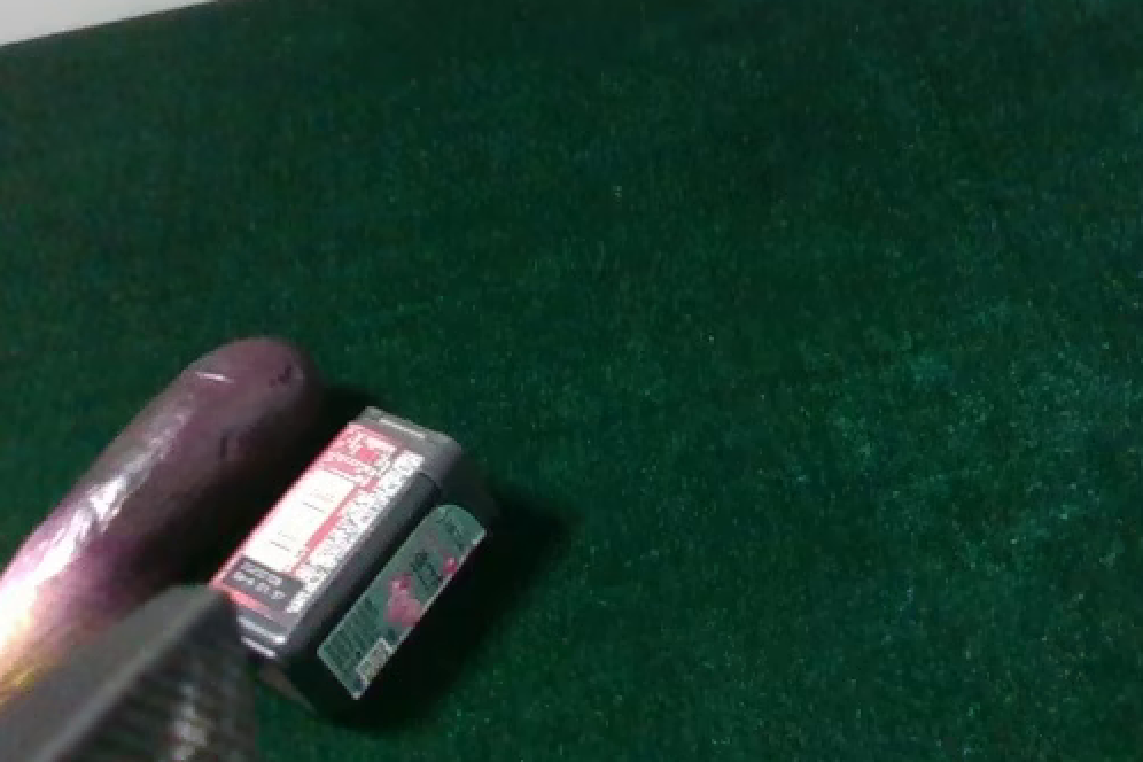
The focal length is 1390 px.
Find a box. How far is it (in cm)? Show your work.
Location: (354, 556)
Endpoints: (265, 671), (457, 443)
Span in pixels = √((457 − 265)² + (671 − 443)²) = 298 px
True span ≈ 8.1 cm
Distance from the camera = focal length × true span ÷ span in pixels = 1390 × 8.1 ÷ 298 = 37.8 cm
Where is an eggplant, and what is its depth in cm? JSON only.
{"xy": [148, 478], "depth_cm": 42.6}
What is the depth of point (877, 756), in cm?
39.0
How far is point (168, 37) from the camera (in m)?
0.639
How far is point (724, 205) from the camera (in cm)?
53.7
